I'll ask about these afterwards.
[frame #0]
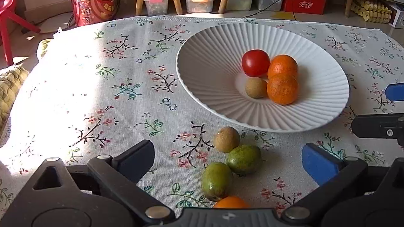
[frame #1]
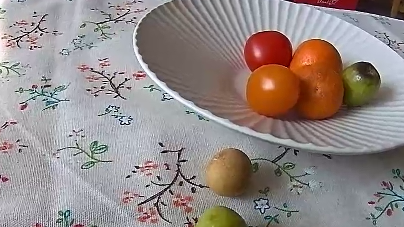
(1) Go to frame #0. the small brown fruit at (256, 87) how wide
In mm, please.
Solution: 25 mm
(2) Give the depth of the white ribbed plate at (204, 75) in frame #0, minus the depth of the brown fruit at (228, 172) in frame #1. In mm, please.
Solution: 89 mm
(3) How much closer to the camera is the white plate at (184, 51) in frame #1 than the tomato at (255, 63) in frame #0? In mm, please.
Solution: 41 mm
